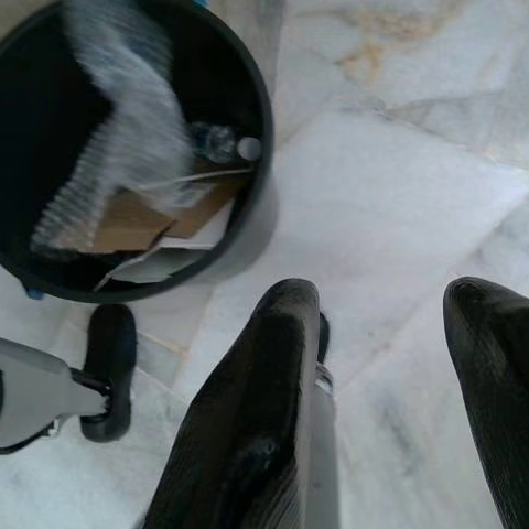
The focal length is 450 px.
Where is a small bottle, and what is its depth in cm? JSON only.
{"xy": [216, 142], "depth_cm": 50.7}
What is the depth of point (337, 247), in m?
0.644
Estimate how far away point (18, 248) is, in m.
0.412
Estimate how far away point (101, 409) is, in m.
0.564
